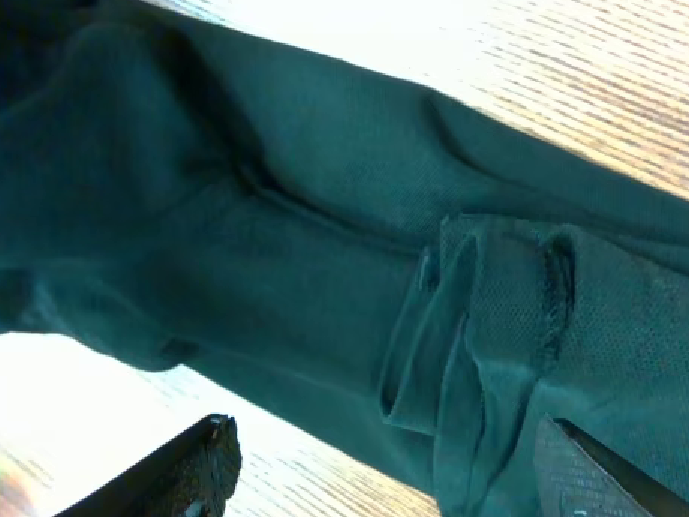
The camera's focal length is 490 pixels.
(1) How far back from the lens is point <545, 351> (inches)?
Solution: ~5.3 inches
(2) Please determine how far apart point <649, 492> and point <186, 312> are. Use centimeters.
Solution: ~16.0 centimeters
